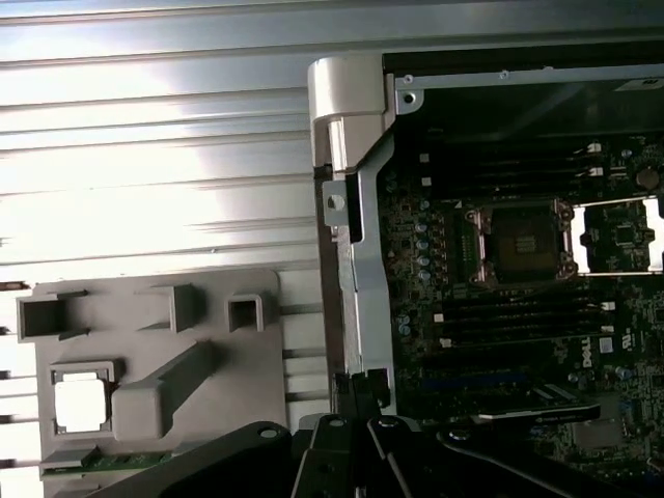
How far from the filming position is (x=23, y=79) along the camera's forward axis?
0.370 meters

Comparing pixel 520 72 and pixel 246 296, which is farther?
pixel 246 296

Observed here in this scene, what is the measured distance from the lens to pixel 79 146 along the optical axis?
14.58 inches

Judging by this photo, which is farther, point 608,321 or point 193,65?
point 193,65

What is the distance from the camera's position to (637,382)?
14.26 inches

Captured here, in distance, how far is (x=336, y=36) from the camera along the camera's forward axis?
0.374m

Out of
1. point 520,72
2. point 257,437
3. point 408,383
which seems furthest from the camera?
point 408,383

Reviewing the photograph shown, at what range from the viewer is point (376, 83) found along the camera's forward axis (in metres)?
0.206

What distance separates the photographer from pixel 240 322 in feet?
1.153

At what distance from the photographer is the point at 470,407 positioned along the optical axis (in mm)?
302

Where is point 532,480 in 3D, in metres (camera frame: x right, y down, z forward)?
(0.043, 0.048, 0.087)

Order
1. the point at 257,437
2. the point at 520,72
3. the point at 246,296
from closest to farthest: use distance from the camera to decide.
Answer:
the point at 257,437, the point at 520,72, the point at 246,296

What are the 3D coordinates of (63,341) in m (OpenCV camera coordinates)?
(-0.237, 0.076, 0.363)

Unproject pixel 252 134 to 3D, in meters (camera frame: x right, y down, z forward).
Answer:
(-0.070, -0.111, 0.373)

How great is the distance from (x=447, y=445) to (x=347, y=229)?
139mm

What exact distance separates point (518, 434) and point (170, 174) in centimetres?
38.6

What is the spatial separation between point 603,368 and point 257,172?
355mm

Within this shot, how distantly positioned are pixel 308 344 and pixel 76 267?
222 mm

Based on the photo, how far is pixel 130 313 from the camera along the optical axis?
36.4 cm

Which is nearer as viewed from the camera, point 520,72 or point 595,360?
point 520,72

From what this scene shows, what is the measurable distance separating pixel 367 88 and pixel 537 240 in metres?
0.234

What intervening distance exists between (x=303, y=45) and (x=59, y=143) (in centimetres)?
24.0

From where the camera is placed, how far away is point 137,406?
0.226 m
